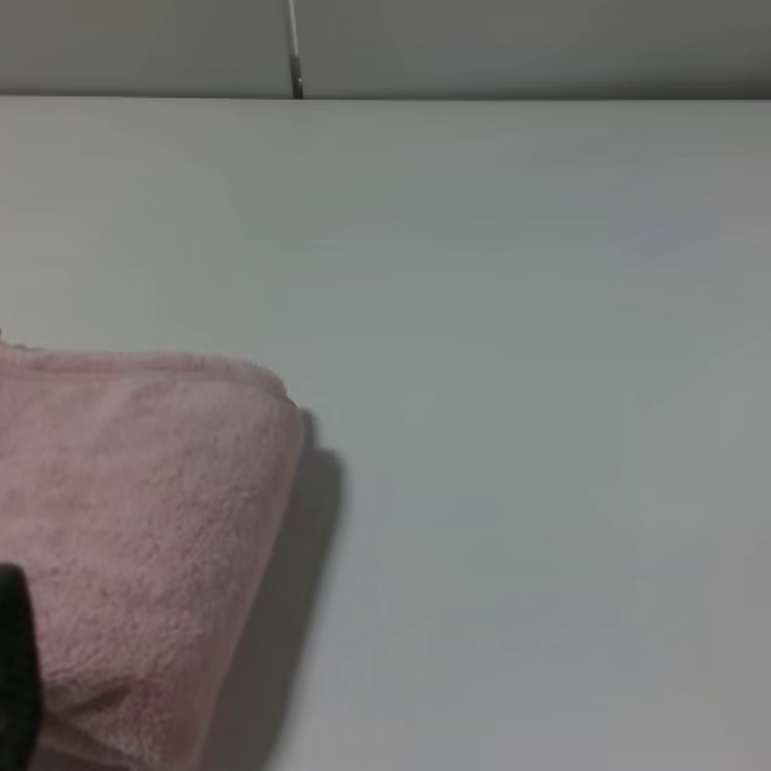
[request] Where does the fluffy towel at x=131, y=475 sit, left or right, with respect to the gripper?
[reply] left
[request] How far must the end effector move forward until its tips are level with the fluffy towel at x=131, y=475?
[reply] 25.7 centimeters
